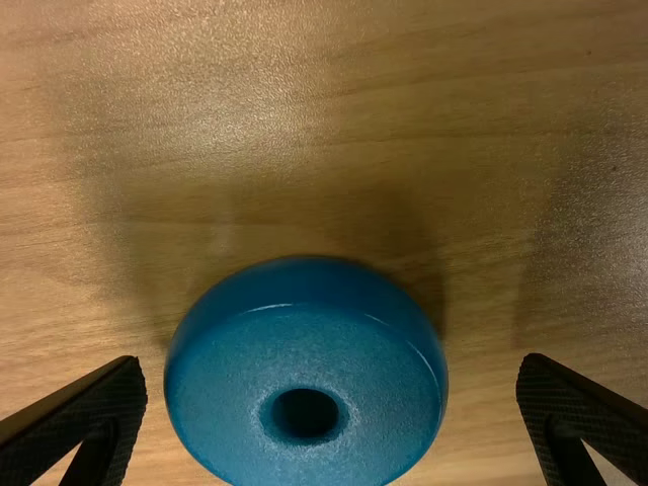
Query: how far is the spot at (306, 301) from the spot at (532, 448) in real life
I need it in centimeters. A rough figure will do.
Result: ~10 cm
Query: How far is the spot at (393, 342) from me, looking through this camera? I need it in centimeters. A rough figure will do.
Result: The depth is 8 cm.
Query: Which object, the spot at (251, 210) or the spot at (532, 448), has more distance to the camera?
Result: That's the spot at (532, 448).
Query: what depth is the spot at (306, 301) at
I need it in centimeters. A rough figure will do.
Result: 8 cm.
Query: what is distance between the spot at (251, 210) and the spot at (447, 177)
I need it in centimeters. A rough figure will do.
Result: That's roughly 4 cm.
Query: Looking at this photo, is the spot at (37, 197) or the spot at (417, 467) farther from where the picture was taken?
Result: Looks like the spot at (417, 467).
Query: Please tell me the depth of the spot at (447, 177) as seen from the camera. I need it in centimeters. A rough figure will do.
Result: The spot at (447, 177) sits about 8 cm away.
